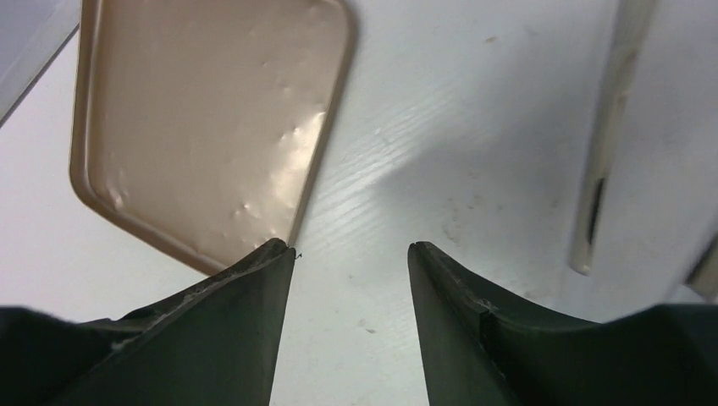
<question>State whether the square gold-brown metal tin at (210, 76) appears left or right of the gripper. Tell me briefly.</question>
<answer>The square gold-brown metal tin at (210, 76) lies to the gripper's left.</answer>
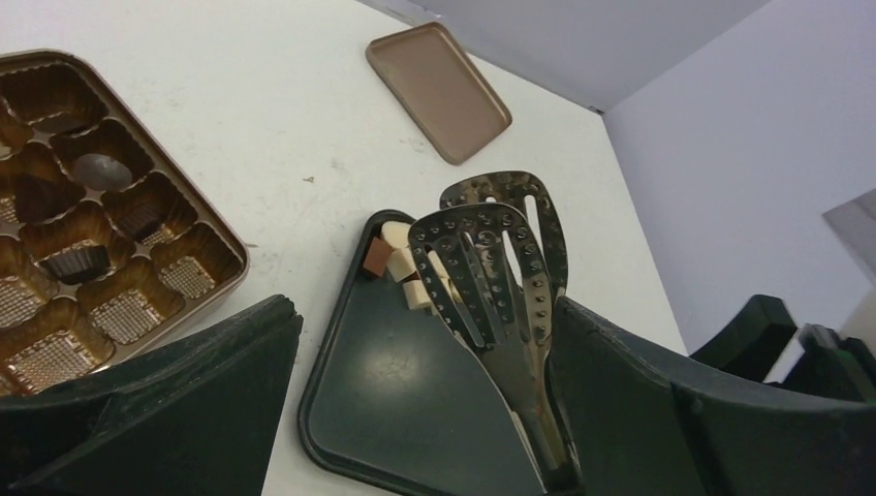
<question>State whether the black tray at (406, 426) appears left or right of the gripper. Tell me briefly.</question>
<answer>The black tray at (406, 426) lies to the gripper's left.</answer>
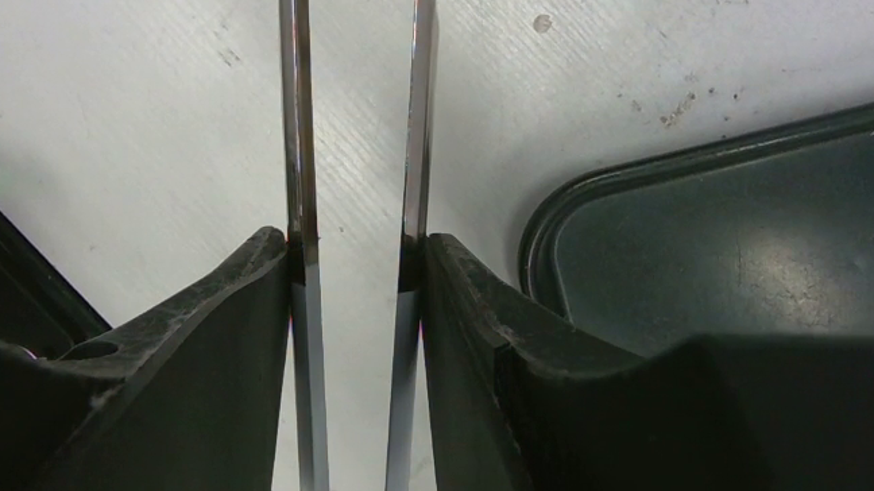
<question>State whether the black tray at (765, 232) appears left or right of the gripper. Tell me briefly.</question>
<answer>The black tray at (765, 232) lies to the gripper's right.</answer>
